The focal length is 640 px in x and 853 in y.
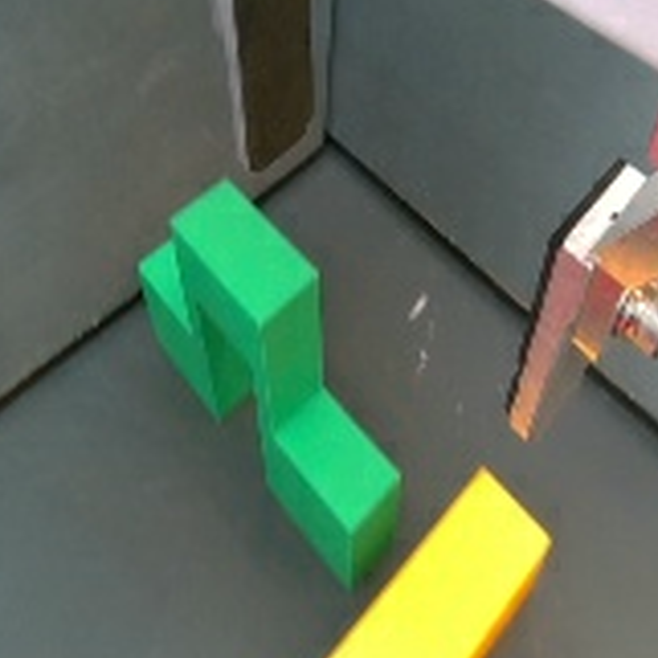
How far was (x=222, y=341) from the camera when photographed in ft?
1.048

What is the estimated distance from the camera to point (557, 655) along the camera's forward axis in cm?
27.5

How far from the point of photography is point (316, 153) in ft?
1.495

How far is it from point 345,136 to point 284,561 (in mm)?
237

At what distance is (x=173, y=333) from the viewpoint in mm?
339

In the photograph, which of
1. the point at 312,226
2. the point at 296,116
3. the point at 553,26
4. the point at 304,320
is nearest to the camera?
the point at 296,116

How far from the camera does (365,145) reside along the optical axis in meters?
0.437

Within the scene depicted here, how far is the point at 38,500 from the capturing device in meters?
0.320

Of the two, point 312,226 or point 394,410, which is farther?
point 312,226

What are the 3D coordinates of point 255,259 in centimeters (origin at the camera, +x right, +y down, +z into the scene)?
(-2.9, -2.1, 25.9)

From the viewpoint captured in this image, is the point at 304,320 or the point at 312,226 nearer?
the point at 304,320

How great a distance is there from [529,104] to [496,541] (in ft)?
0.622

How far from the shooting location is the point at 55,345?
0.358 metres

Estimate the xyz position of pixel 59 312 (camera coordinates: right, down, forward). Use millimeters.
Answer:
(-148, -6, 358)

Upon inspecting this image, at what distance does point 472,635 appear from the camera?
0.244 m

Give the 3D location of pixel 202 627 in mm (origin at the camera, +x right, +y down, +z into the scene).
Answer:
(-57, 101, 286)

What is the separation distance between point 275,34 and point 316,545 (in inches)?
7.20

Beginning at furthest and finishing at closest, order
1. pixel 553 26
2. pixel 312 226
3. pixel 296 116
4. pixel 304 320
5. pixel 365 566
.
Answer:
pixel 312 226 > pixel 553 26 > pixel 365 566 > pixel 304 320 > pixel 296 116

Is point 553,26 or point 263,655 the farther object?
point 553,26

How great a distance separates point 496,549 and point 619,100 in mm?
183

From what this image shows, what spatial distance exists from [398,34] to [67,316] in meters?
0.237

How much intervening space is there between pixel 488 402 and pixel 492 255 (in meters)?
0.074

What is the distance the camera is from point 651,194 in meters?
0.109
